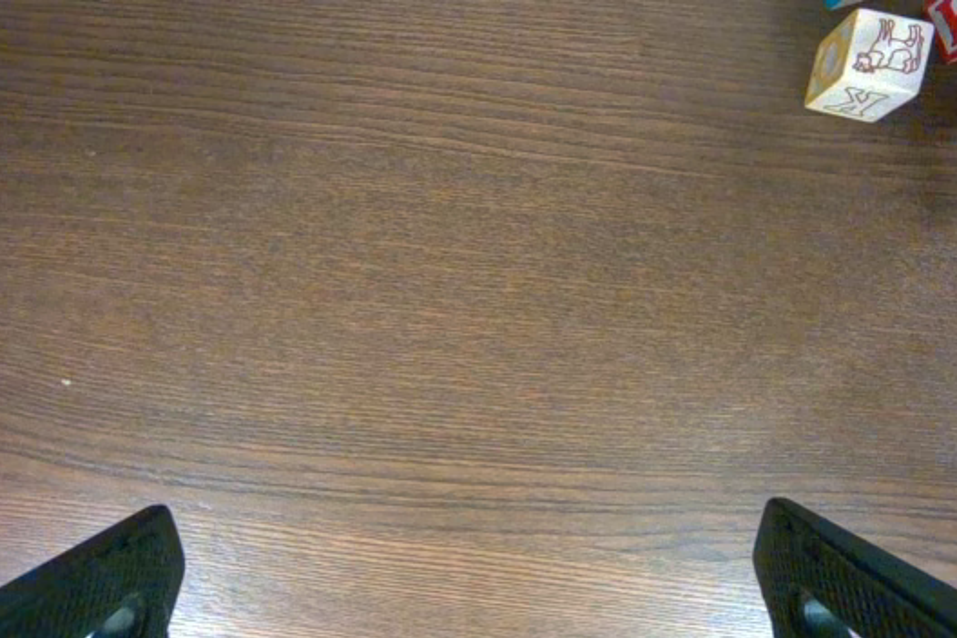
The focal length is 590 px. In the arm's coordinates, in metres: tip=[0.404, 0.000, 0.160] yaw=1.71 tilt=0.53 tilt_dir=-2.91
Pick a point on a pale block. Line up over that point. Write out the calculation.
Pale block: pixel (867, 75)
Where the gripper would land: (491, 429)
Gap right in the picture ≈ 0.150 m
Gap up in the picture ≈ 0.145 m
Picture right, in the arm's axes = (cos(yaw), sin(yaw)) = (cos(1.71), sin(1.71)) = (-0.139, 0.990)
Picture up, in the arm's axes = (-sin(yaw), cos(yaw)) = (-0.990, -0.139)
Move = gap right × picture right + gap up × picture up = 0.150 × (-0.139, 0.990) + 0.145 × (-0.990, -0.139) = (-0.164, 0.128) m
New position = tip + move = (0.404, 0.000) + (-0.164, 0.128) = (0.240, 0.128) m
Distance to move = √((-0.164)² + 0.128²) = 0.208 m
Lined up already (within 0.02 m)? 0.208 ≥ 0.02, so no
